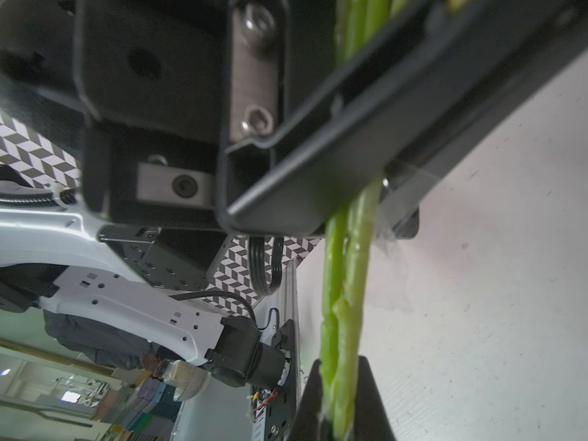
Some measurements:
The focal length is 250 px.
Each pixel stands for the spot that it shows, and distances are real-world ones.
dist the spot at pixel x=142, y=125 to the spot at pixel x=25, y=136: 68.5 cm
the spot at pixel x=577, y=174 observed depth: 21.6 cm
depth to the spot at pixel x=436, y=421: 20.7 cm
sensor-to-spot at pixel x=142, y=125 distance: 5.8 cm
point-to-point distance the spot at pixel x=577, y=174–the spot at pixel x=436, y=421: 25.5 cm
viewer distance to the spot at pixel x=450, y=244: 28.2 cm
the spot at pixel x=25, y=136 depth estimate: 52.6 cm
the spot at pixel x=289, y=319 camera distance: 48.2 cm
